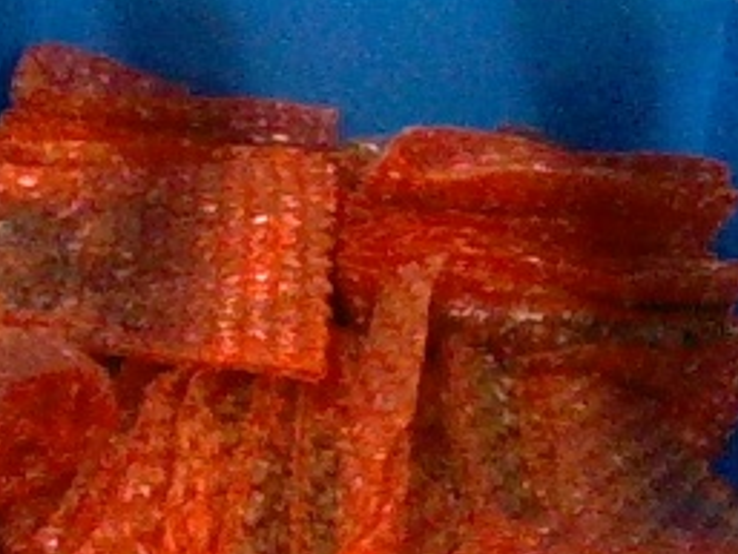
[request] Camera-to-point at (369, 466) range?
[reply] It's about 31.3 centimetres away.
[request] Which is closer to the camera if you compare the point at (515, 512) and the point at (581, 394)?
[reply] The point at (515, 512), by the look of it.
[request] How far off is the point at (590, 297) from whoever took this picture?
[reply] I'd estimate 41.2 centimetres.
